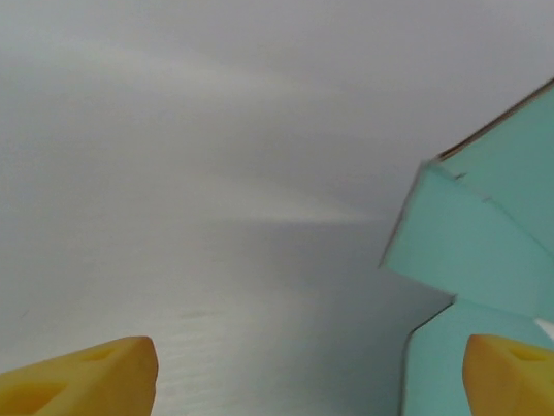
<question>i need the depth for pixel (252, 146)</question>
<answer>roughly 19.1 cm</answer>
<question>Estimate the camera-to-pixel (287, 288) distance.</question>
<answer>roughly 18.6 cm</answer>
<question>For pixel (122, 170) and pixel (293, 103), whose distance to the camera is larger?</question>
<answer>pixel (293, 103)</answer>
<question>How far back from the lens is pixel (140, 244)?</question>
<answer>roughly 16.2 cm</answer>
